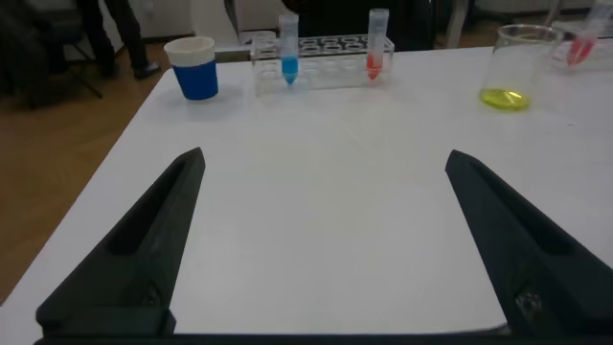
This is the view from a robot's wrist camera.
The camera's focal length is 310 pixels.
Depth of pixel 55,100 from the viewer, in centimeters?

Approximately 218.8cm.

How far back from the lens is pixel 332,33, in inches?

I'd say 48.0in.

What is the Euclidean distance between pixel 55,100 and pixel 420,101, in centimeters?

About 260.6cm.

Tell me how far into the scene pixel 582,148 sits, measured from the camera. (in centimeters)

Somewhere near 39.7cm.

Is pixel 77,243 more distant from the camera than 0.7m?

No.

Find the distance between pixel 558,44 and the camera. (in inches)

Close to 16.6in.

